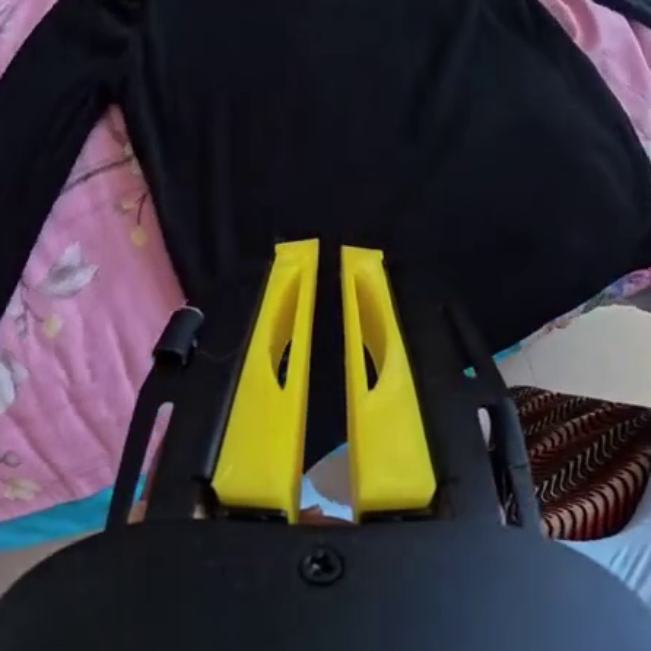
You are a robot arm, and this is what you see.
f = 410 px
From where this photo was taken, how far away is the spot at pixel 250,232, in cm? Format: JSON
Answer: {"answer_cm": 30.3}
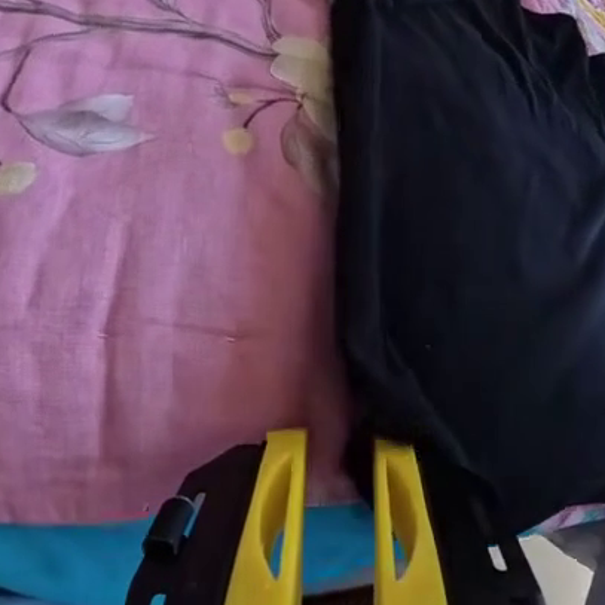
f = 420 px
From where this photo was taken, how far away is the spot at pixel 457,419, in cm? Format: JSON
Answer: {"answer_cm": 21.1}
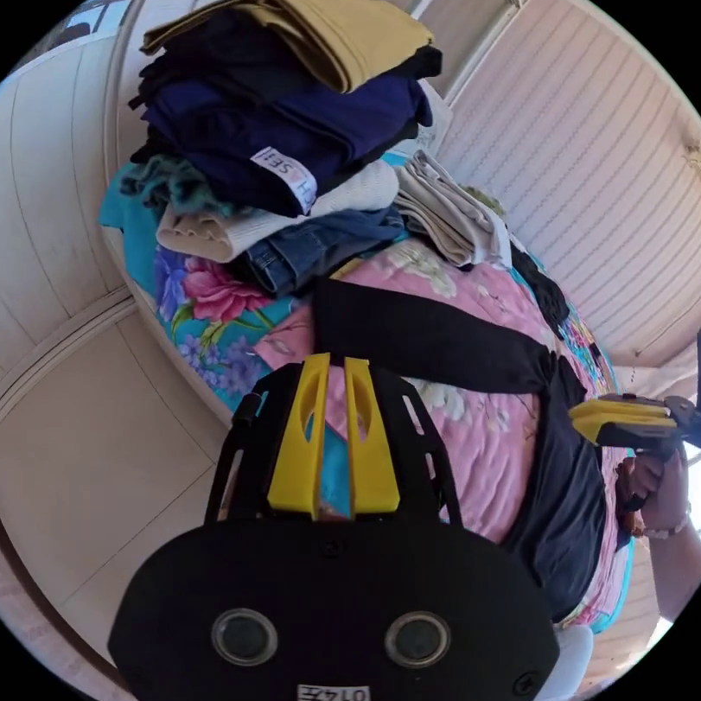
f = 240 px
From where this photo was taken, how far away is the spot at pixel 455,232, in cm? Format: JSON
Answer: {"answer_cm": 48.9}
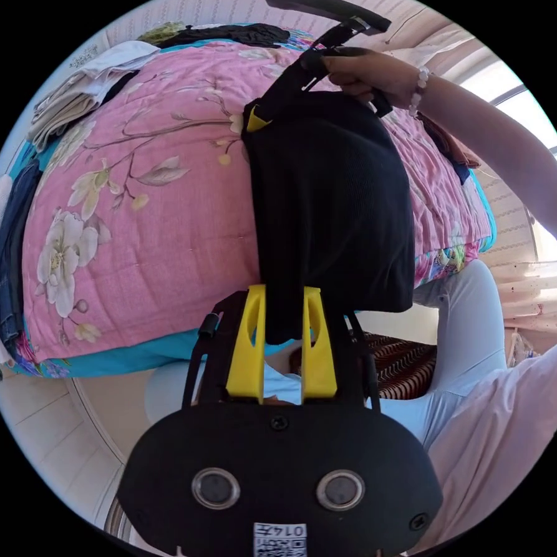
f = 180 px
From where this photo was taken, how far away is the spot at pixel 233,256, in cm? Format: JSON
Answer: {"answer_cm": 16.2}
